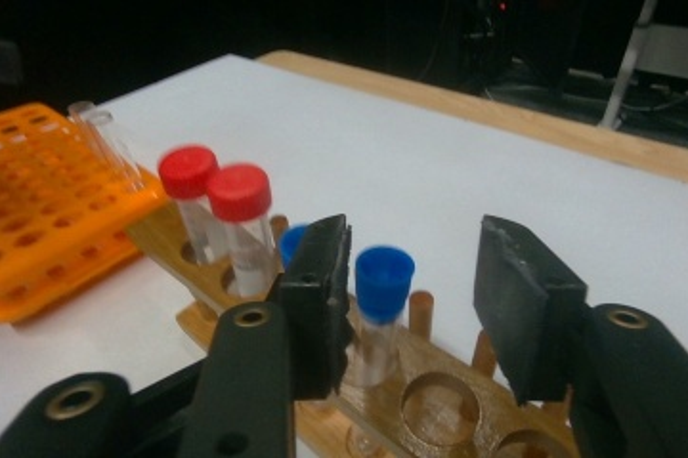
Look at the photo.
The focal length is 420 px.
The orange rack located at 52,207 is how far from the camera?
In camera coordinates, the orange rack located at 52,207 has a depth of 281 millimeters.
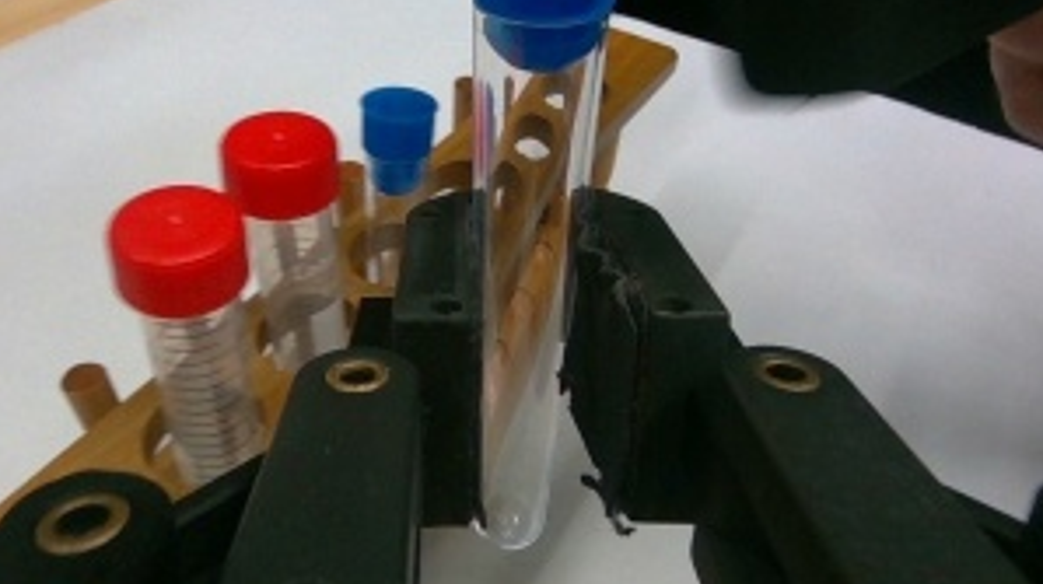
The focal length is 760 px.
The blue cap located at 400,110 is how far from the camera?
In camera coordinates, the blue cap located at 400,110 has a depth of 159 millimeters.
